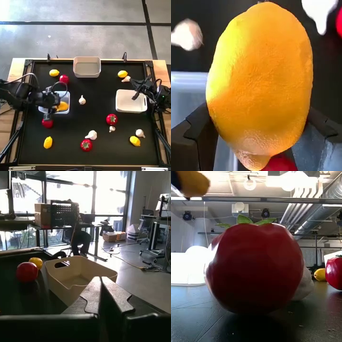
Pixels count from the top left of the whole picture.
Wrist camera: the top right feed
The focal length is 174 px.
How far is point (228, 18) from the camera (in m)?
0.324
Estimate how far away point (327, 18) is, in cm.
32.0
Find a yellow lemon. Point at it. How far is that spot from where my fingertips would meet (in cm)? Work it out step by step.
Where the fingertips would meet: pixel (252, 106), depth ≈ 11.0 cm
Yellow lemon: pixel (259, 80), depth ≈ 6.8 cm
Forward = object depth − fingertip depth = 6.8 − 11.0 = -4.2 cm
Right of the fingertips ≈ -0.1 cm
Down from the fingertips ≈ -1.7 cm
Distance = √(forward² + right² + down²) = √((-4.2)² + (-0.1)² + (-1.7)²) = 4.5 cm
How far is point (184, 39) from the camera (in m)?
0.282
